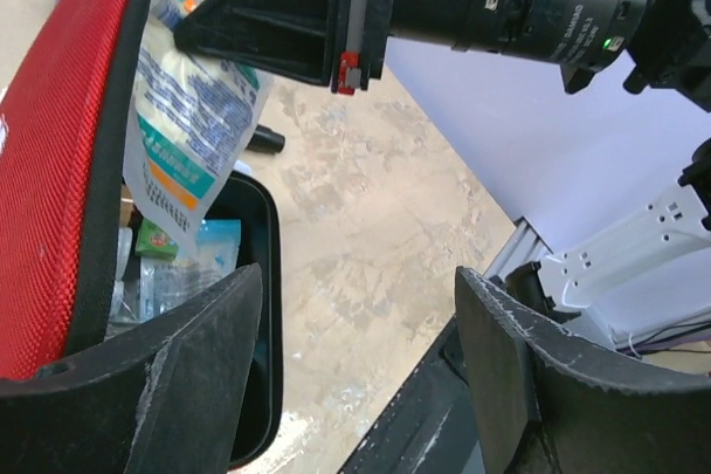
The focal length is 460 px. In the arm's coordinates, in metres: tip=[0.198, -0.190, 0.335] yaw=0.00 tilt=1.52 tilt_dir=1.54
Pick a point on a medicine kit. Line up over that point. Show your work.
Medicine kit: pixel (59, 146)
Where the gripper would land: (139, 440)
Error right in the picture ≈ -0.091 m
Error up in the picture ≈ 0.018 m
Picture right, in the arm's axes = (cos(yaw), sin(yaw)) = (cos(0.00), sin(0.00)) = (1.000, 0.000)
Picture up, in the arm's axes = (-sin(yaw), cos(yaw)) = (0.000, 1.000)
Move = error right × picture right + error up × picture up = -0.091 × (1.000, 0.000) + 0.018 × (0.000, 1.000) = (-0.091, 0.018) m
Target = tip + move = (0.198, -0.190) + (-0.091, 0.018) = (0.107, -0.172) m
Length of the move = √((-0.091)² + 0.018²) = 0.093 m
Lined up before the move (within 0.02 m)? 0.093 ≥ 0.02, so no
